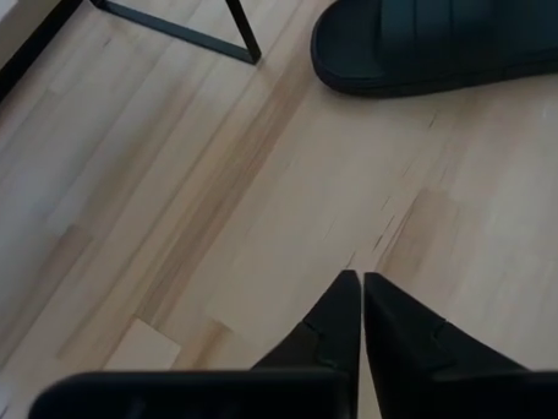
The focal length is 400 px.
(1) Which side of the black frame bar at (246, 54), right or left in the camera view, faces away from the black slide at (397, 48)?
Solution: left
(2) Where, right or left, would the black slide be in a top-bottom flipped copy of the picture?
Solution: right
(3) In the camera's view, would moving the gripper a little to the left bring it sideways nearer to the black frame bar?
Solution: yes
